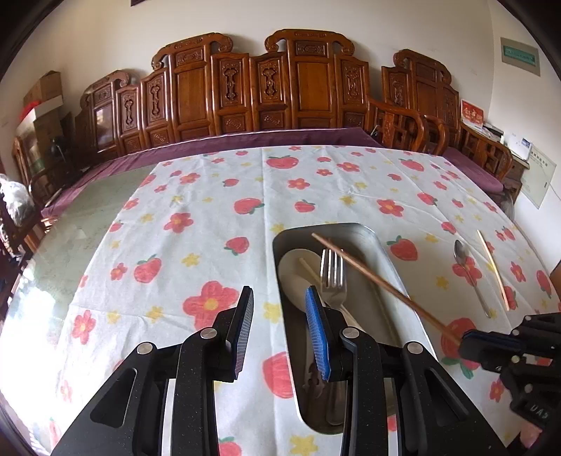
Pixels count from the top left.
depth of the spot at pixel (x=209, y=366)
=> 6.4 cm
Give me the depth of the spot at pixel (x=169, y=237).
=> 32.1 cm
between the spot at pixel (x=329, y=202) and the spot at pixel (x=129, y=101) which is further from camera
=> the spot at pixel (x=129, y=101)
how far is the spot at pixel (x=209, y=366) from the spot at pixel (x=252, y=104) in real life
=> 125.2 cm
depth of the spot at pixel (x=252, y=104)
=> 102.7 cm
